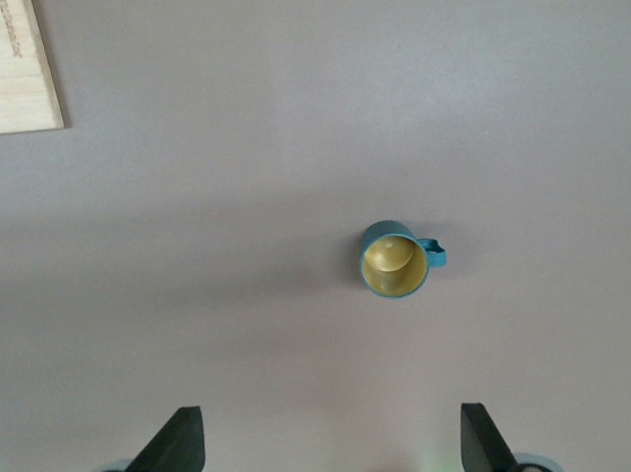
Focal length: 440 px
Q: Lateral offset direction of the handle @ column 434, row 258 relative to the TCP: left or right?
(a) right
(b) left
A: (a) right
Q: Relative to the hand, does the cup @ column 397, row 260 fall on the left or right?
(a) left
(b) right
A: (b) right
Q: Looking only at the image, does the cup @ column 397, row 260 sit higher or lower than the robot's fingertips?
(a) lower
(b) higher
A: (b) higher
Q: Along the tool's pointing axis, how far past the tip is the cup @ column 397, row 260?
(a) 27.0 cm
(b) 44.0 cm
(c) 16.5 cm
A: (b) 44.0 cm
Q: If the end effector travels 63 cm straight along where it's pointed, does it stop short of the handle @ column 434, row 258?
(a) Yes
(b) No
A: (b) No
